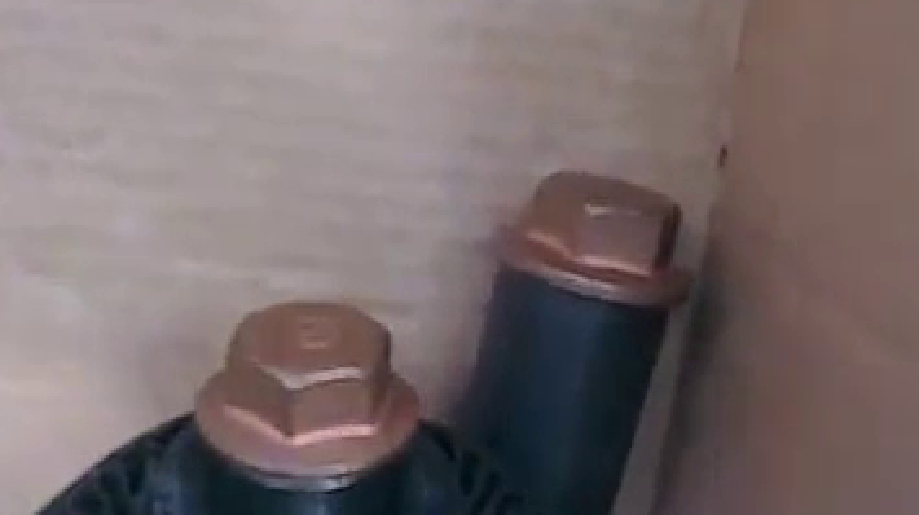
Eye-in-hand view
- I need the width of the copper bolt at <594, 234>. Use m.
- 0.016 metres
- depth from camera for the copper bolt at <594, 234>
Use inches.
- 4.7 inches
